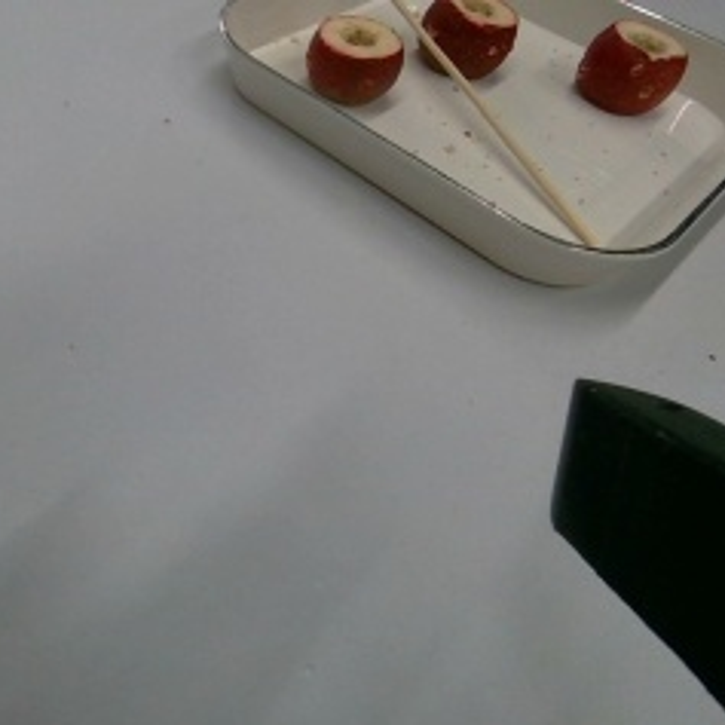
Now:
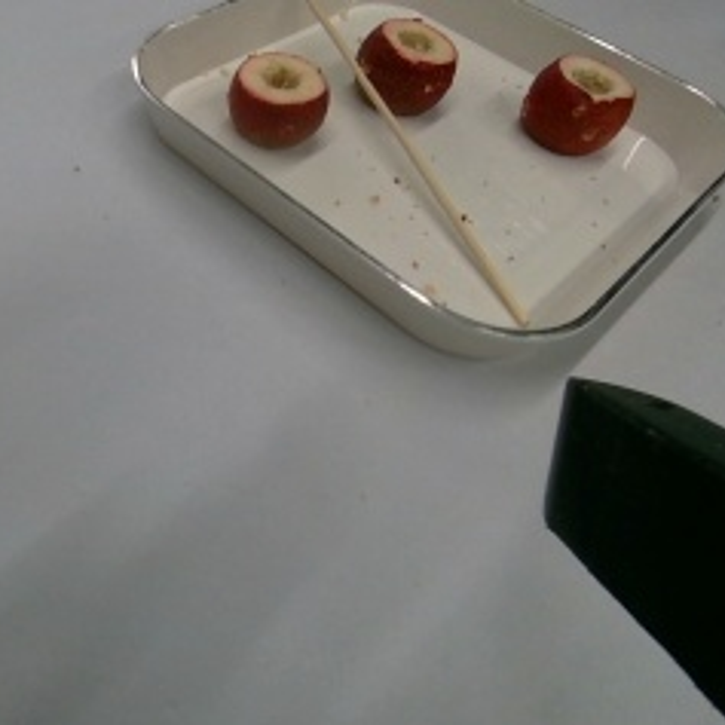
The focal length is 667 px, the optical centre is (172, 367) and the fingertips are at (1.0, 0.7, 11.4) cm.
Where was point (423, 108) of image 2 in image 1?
[485, 72]
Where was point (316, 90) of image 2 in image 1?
[393, 47]
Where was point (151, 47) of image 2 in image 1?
[232, 10]
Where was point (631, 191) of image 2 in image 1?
[686, 146]
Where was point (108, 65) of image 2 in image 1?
[189, 31]
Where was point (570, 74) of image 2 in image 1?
[626, 36]
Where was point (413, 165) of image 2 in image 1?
[483, 118]
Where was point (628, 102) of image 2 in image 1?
[682, 62]
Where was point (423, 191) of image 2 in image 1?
[494, 141]
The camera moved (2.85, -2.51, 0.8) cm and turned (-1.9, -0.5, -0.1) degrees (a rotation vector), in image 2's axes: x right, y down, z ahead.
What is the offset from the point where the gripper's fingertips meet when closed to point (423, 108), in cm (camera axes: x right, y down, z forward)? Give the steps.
Match in image 1: (485, 72)
Lens distortion: small
Corrected for the turn = (485, 72) rotated by (1.9, 0.5, 0.1) degrees = (498, 44)
Shift in x = 498 − 423 = 75 px
Pixels from centre = 498 − 172 = 326 px
Depth = (focal length × move right − pixels from centre × move ahead) / shift = (667 × 2.85 − 326 × 0.8) / 75 = (1900.95 − 260.8) / 75 = 1640.15 / 75 = 21.9 cm
Right of the camera = (x − centre x) × depth / focal length = (423 − 172) × 21.9 / 667 = 8.2 cm
Down from the camera = (y − centre y) × depth / focal length = (108 − 367) × 21.9 / 667 = -8.5 cm
Offset = (right, down, depth) − fingertips = (8.2, -8.5, 21.9) − (1.0, 0.7, 11.4) = (7.2, -9.2, 10.5) cm
Is that point where the fingertips would close? no
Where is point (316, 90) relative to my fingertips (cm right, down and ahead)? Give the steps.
Match in image 1: (393, 47)
Lens distortion: small
Corrected for the turn = (393, 47) rotated by (1.9, 0.5, 0.1) degrees = (404, 19)
Shift in x = 404 − 316 = 88 px
Pixels from centre = 404 − 172 = 232 px
Depth = (focal length × move right − pixels from centre × move ahead) / shift = (667 × 2.85 − 232 × 0.8) / 88 = (1900.95 − 185.6) / 88 = 1715.35 / 88 = 19.5 cm
Right of the camera = (x − centre x) × depth / focal length = (316 − 172) × 19.5 / 667 = 4.2 cm
Down from the camera = (y − centre y) × depth / focal length = (90 − 367) × 19.5 / 667 = -8.1 cm
Offset = (right, down, depth) − fingertips = (4.2, -8.1, 19.5) − (1.0, 0.7, 11.4) = (3.2, -8.8, 8.1) cm
Is that point where the fingertips would close? no
